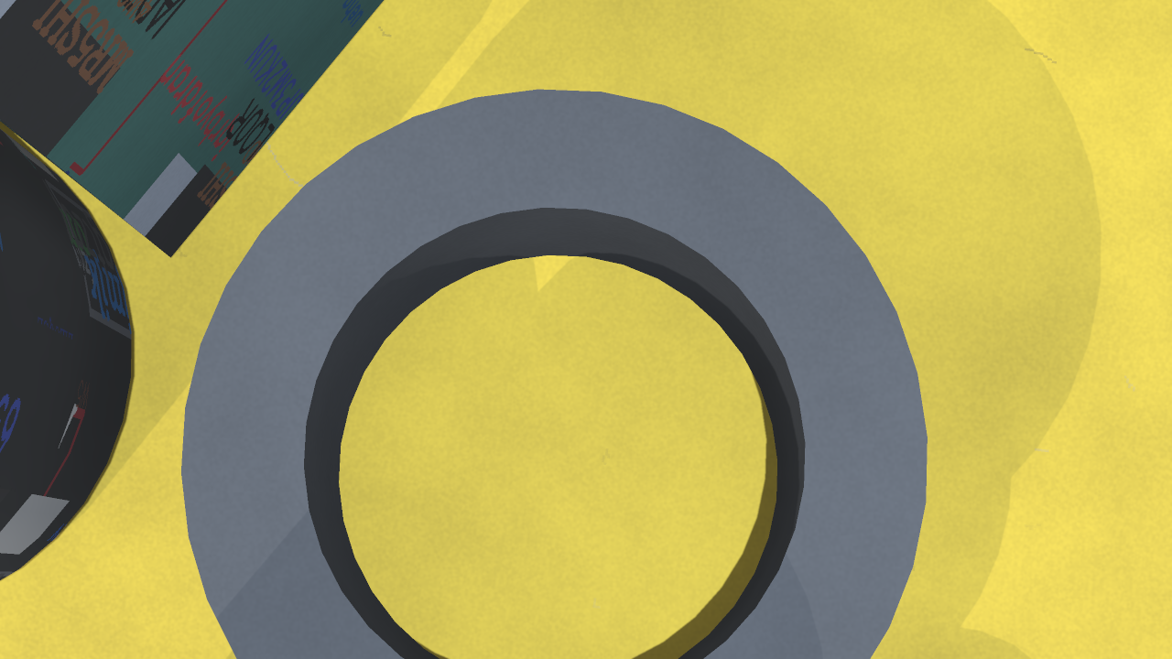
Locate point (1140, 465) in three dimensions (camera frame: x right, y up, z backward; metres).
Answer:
(0.096, -0.024, -0.381)

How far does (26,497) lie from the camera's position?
0.337 m

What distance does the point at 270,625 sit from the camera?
0.330 m

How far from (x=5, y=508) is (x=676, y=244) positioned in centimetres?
10.9

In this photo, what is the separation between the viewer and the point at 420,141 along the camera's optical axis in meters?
0.339

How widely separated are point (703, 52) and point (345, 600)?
0.122m

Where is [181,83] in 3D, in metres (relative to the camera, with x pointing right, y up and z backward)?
(-0.060, 0.036, -0.324)

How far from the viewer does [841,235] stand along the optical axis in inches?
13.28

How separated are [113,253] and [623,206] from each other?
0.330 feet

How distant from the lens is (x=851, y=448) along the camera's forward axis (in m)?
0.333

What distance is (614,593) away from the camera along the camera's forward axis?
14.90 inches

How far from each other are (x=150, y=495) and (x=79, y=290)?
5.3 centimetres

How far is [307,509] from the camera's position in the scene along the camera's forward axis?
33.2cm

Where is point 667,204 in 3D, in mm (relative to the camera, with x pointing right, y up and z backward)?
(13, 19, -338)

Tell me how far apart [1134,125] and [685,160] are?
96 mm

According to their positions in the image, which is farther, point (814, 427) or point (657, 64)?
point (657, 64)

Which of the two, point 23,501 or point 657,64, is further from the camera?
point 657,64

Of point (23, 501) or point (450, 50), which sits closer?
point (23, 501)

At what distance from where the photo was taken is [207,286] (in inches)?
15.15

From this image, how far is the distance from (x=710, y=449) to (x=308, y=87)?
0.095 metres

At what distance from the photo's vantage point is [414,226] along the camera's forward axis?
337mm
